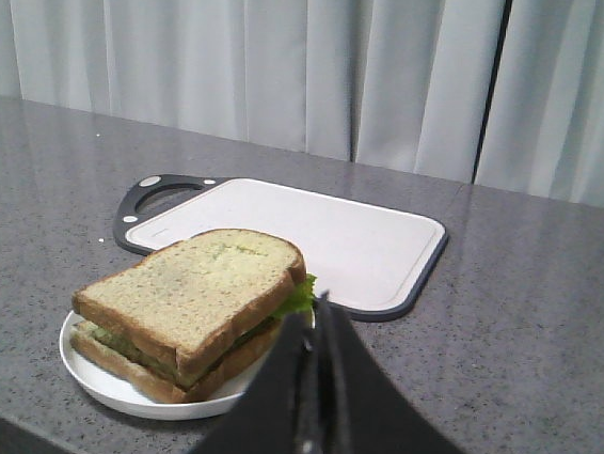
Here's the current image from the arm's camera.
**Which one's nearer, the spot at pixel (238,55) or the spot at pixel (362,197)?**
the spot at pixel (362,197)

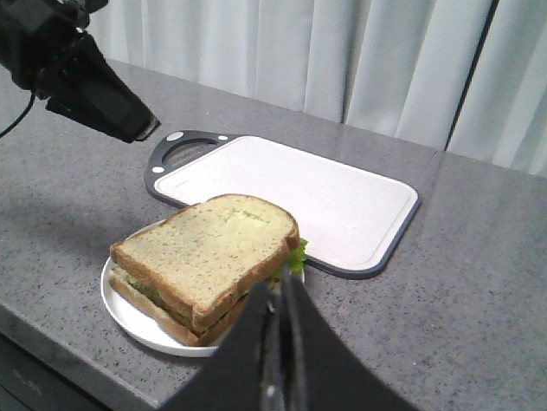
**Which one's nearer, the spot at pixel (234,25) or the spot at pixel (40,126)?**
the spot at pixel (40,126)

